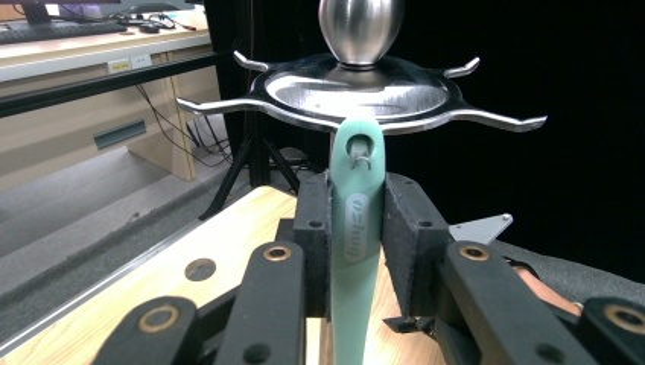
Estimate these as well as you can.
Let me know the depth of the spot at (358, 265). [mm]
122 millimeters

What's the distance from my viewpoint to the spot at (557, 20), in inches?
33.9 inches

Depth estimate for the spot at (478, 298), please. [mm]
58 millimeters

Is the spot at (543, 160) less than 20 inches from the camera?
nope

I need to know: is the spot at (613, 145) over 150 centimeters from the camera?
nope

